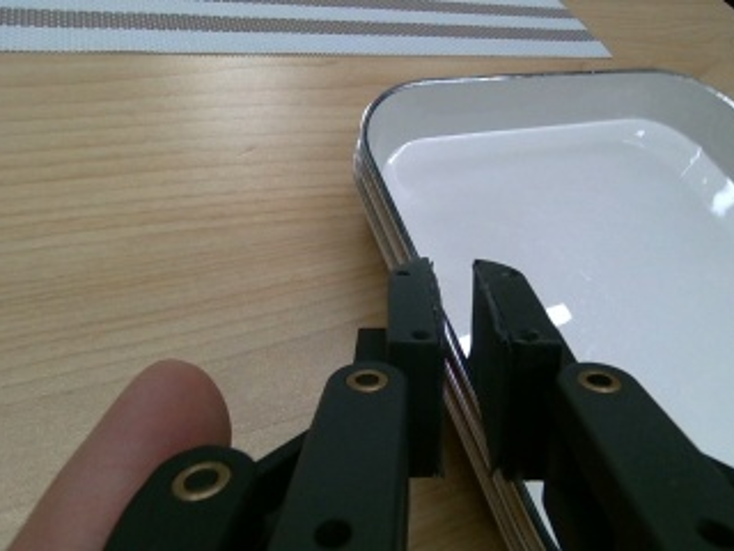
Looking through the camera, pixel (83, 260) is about 13 centimeters away.
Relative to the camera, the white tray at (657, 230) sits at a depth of 17 centimeters.
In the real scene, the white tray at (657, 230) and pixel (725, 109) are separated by 6 centimeters, point to point.
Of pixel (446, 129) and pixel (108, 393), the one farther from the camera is pixel (446, 129).
